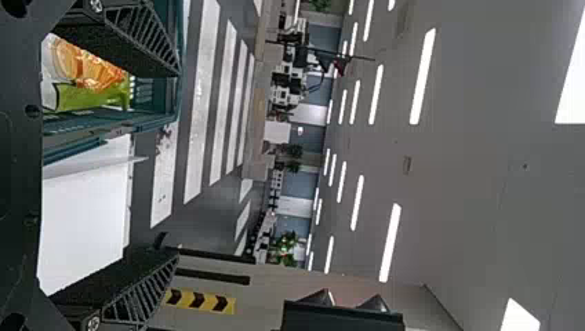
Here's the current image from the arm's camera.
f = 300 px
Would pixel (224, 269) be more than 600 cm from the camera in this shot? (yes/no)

no

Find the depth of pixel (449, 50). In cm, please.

approx. 346 cm

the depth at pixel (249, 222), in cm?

approx. 904 cm

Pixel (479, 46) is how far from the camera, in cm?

approx. 285 cm

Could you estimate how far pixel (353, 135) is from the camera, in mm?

approx. 8161 mm

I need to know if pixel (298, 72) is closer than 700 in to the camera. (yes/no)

yes

